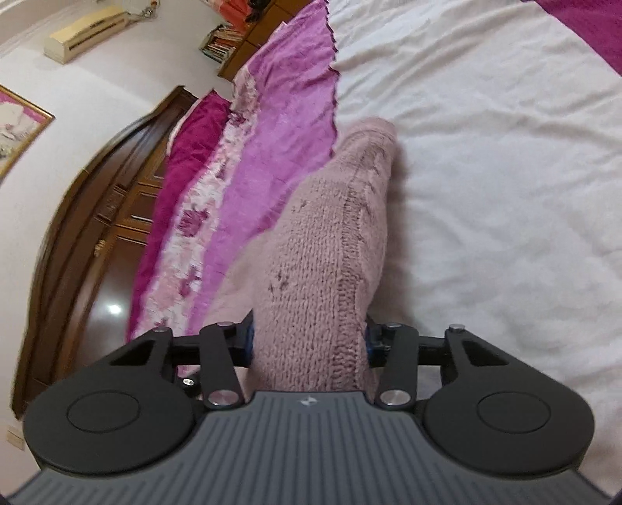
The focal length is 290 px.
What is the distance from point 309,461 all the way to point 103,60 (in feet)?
8.016

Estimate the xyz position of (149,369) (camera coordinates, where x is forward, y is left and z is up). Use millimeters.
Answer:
(62, 41, -33)

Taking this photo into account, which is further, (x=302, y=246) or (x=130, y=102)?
(x=130, y=102)

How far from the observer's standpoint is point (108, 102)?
52.56 inches

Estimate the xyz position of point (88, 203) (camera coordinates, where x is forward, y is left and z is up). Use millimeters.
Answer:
(1072, 1053, 186)

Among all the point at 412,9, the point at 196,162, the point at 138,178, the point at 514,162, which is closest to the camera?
the point at 514,162

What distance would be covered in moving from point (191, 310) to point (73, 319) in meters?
0.726

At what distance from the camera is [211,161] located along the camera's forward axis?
1015mm

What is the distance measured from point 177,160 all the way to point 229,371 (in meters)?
1.152

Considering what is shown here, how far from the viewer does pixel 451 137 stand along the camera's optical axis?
0.187m

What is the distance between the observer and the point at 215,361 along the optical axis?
0.233 feet

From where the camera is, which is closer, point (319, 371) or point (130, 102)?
point (319, 371)

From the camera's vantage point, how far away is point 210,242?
62.8 cm

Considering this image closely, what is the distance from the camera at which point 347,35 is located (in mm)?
482

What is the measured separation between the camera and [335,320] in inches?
3.88

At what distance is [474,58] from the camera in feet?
0.607

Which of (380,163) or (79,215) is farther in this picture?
(79,215)

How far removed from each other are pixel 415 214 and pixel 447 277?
0.185ft

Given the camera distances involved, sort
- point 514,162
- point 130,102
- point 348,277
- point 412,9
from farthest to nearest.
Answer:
point 130,102 > point 412,9 > point 514,162 > point 348,277

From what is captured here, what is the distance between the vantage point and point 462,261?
0.141 metres

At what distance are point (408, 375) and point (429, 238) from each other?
0.121m

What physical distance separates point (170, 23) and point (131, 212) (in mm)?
2170

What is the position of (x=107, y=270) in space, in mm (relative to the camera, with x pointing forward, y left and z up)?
(966, 823, -112)
